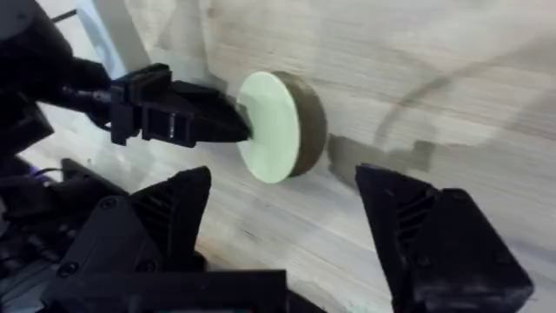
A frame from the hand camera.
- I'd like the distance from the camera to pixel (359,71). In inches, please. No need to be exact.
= 11
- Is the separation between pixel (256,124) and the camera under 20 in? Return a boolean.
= True
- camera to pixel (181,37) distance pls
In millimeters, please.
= 396
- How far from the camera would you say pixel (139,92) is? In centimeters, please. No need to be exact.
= 29
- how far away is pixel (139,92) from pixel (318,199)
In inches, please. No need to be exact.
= 8
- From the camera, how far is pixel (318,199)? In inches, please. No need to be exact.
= 13
